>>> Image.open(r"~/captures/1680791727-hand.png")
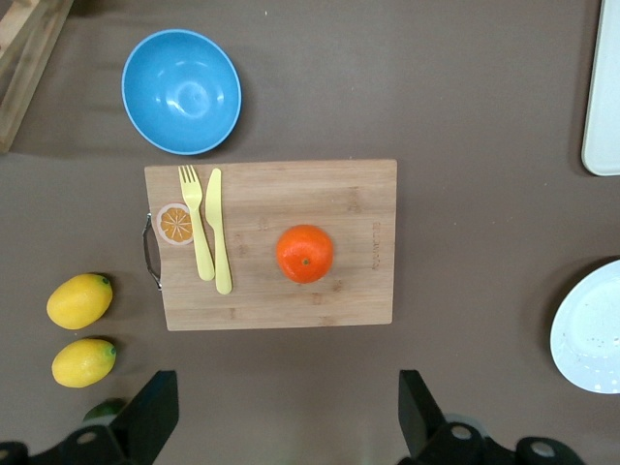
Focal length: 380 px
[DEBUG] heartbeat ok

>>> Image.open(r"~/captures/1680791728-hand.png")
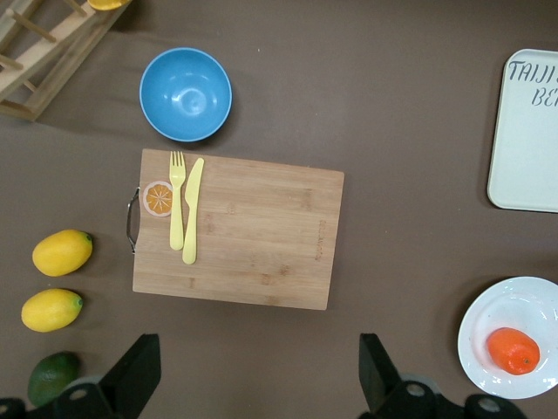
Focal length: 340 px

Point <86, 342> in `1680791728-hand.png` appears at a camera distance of 57.6cm.
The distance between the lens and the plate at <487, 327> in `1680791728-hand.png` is 60.8cm.
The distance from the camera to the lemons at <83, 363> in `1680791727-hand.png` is 51.2cm.
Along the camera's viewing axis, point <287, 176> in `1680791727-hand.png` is 49.4cm out.
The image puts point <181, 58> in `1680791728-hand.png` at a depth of 50.6cm.
